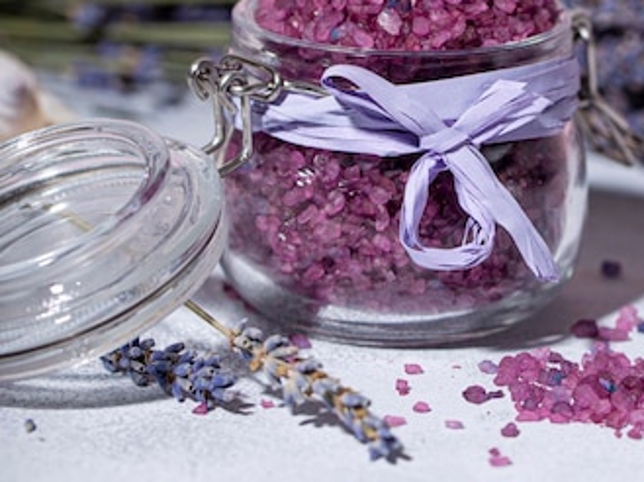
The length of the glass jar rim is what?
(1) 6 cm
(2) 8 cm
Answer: (2) 8 cm
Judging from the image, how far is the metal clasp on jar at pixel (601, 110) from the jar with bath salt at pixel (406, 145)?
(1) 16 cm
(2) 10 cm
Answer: (2) 10 cm
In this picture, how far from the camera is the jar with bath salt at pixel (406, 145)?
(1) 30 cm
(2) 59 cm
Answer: (2) 59 cm
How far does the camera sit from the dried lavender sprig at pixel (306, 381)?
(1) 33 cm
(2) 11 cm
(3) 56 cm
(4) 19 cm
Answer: (3) 56 cm
